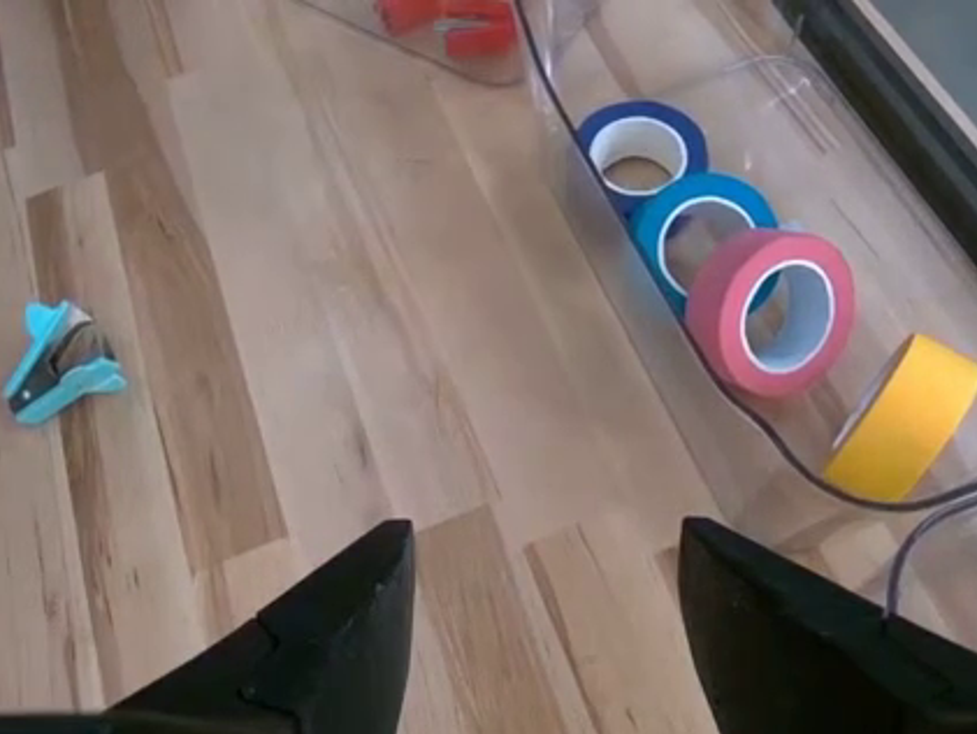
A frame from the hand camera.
What depth does the camera see the yellow tape roll at? Roughly is fine. Tell me briefly. About 24 centimeters.
how big is the yellow tape roll lengthwise
Roughly is fine. Tell me briefly. 6 centimeters.
